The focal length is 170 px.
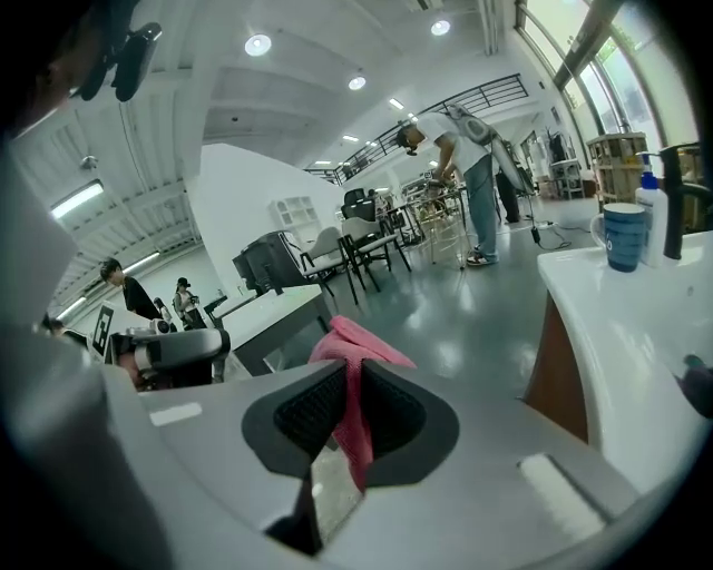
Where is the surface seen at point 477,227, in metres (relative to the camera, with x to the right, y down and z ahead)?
(0.959, -0.402, 1.146)

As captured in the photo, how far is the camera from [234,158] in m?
2.572

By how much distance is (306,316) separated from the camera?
646mm

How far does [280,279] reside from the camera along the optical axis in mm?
2076

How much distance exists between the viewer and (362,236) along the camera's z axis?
195.9cm

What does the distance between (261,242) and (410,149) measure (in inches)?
77.47

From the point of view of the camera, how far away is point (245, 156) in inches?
109.09

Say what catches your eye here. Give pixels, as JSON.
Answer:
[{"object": "pink towel", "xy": [358, 341]}, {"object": "white sink", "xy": [624, 324]}, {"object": "blue cup", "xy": [624, 236]}]

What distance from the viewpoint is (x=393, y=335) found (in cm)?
96.6

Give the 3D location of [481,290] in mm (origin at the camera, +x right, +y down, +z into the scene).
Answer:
(848, 81, 989)

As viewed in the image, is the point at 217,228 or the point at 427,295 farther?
the point at 217,228

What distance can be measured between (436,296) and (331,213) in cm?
402.4

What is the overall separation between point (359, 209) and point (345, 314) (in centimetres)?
141.1

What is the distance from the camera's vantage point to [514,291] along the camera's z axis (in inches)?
32.24

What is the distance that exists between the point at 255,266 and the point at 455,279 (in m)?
2.360

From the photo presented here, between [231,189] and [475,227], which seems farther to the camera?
[231,189]

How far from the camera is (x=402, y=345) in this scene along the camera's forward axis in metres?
0.851

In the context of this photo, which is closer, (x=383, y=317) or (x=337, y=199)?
(x=383, y=317)
